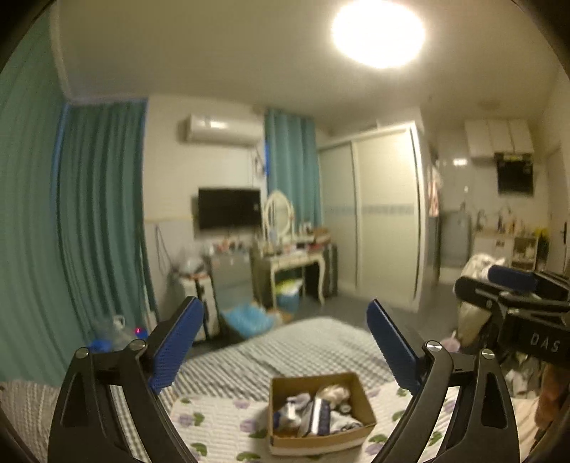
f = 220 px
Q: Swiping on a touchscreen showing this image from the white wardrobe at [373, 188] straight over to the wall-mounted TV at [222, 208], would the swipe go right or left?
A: Left
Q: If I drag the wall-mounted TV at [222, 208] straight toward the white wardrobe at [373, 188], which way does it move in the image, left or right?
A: Right
